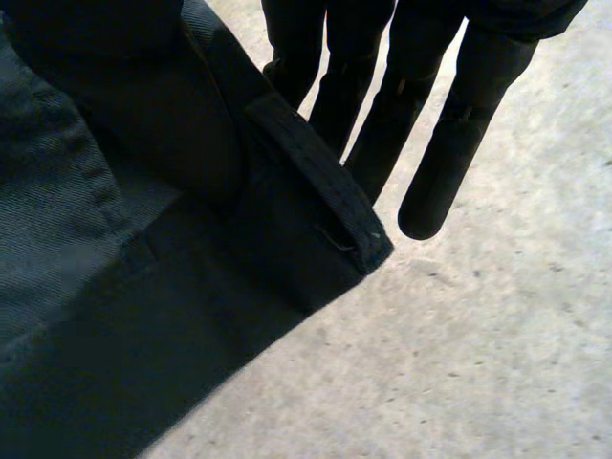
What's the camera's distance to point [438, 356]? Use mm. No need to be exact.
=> 551 mm
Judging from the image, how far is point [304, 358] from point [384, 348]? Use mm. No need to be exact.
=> 126 mm
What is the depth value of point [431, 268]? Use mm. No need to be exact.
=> 588 mm
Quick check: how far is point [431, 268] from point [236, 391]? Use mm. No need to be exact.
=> 368 mm
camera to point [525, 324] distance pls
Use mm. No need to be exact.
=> 535 mm
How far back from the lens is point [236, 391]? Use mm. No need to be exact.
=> 604 mm
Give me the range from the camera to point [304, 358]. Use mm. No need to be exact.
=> 594 mm
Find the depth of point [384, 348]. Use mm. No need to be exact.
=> 572 mm
